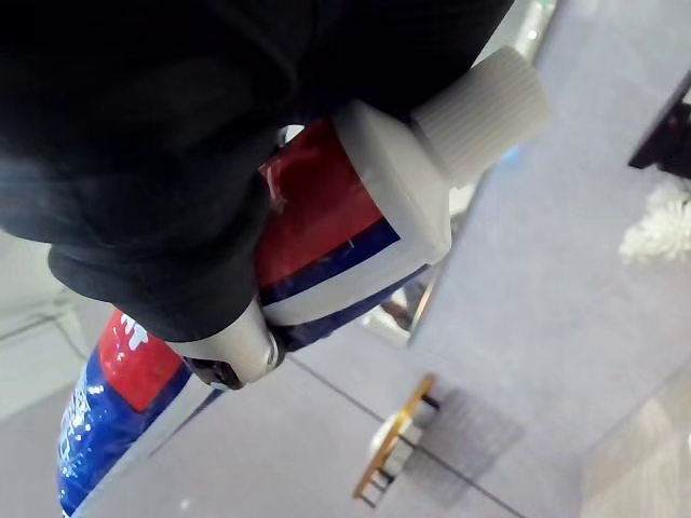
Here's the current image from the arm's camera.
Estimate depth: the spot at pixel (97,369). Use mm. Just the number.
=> 124
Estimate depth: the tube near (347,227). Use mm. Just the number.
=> 78
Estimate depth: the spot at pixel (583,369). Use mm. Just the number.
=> 451
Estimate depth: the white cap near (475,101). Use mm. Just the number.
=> 70
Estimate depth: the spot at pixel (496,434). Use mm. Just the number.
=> 585
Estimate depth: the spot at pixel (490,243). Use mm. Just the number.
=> 466
